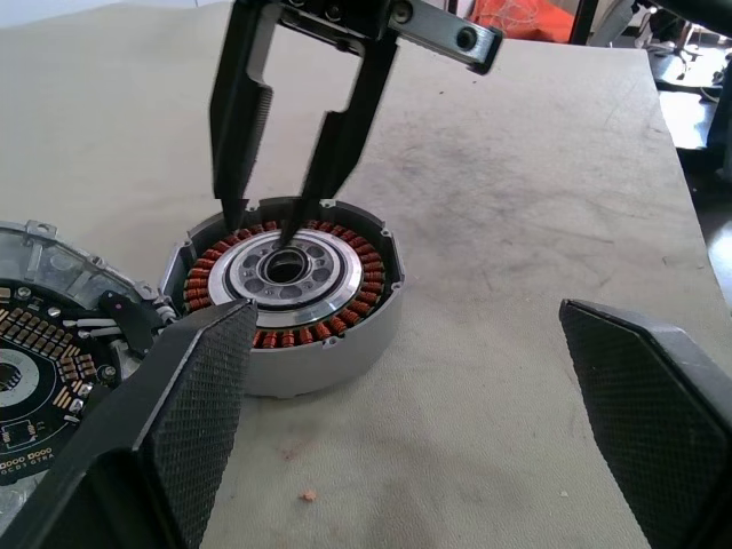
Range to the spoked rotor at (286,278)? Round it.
0.15 metres.
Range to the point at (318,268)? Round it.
0.15 metres.
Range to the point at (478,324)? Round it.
0.17 metres.
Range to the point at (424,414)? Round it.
0.14 metres.
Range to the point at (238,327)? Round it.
0.09 metres.
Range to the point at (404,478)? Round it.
0.12 metres.
